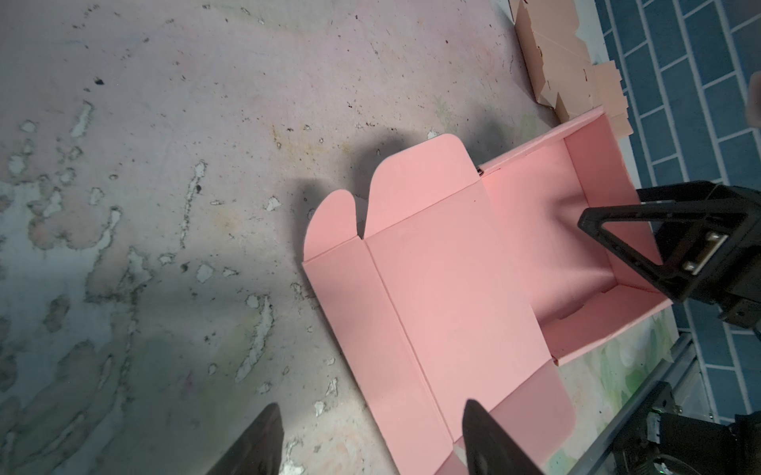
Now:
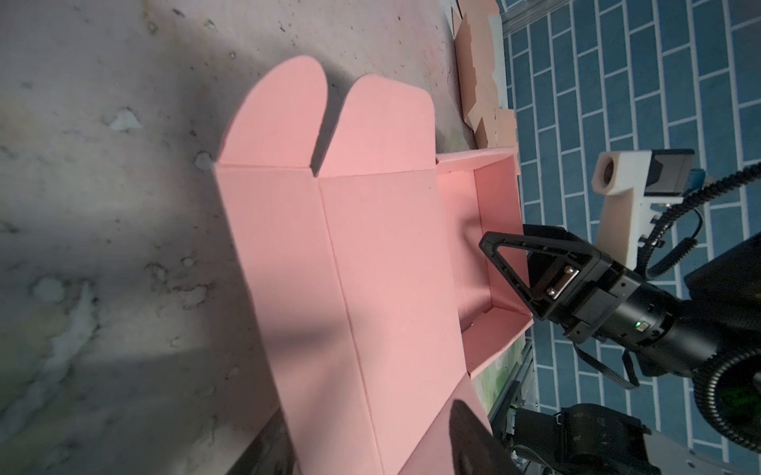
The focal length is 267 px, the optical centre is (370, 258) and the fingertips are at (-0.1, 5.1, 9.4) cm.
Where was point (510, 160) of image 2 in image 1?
[602, 121]
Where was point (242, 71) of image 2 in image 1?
[327, 149]
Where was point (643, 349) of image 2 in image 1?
out of view
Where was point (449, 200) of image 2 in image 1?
[530, 182]
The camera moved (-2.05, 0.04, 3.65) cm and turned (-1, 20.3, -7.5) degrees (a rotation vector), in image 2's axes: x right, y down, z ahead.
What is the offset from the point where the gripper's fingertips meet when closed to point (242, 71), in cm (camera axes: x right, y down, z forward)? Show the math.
Same point in image 1: (327, 149)
Lens distortion: small
Corrected for the turn = (327, 149) rotated by (1, -20.3, 7.5) degrees = (237, 118)
Disparity in y = 118 - 71 = 47 px
Pixels from centre = 118 - 258 = -140 px
Depth = (focal length · move down - pixels from centre · move ahead) / disparity = (267 · 0.04 - (-140) · 3.65) / 47 = (10.68 - (-511)) / 47 = 521.68 / 47 = 11.1 cm
Right of the camera ≈ -5.3 cm
Down from the camera ≈ -7.3 cm
From the fingertips = (right, down, depth) - fingertips = (-5.3, -7.3, 11.1) - (-0.1, 5.1, 9.4) = (-5.2, -12.4, 1.7) cm
Between the fingers? no
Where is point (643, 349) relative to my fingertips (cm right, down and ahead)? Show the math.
Same point in image 1: out of view, so can't triangulate
Depth by eye ≈ 22.6 cm
Right of the camera ≈ 23.2 cm
Down from the camera ≈ 7.1 cm
From the fingertips = (right, down, depth) - fingertips = (23.2, 7.1, 22.6) - (-0.1, 5.1, 9.4) = (23.3, 2.0, 13.2) cm
Between the fingers? no
